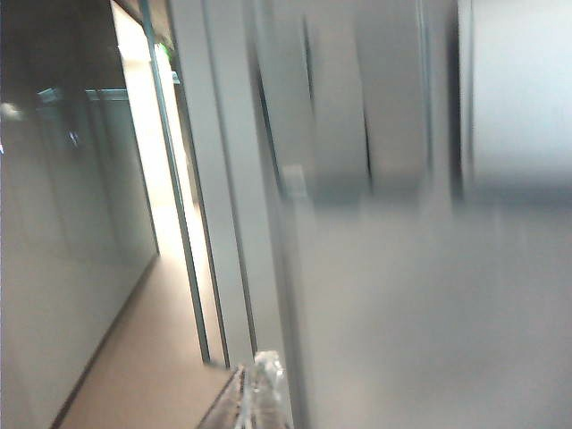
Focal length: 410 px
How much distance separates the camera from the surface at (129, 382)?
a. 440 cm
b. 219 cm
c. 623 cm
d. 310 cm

b. 219 cm

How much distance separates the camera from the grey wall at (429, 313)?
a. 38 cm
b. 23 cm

b. 23 cm

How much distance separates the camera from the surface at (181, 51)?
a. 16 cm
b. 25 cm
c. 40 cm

b. 25 cm

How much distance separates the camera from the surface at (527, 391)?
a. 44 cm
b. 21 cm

b. 21 cm

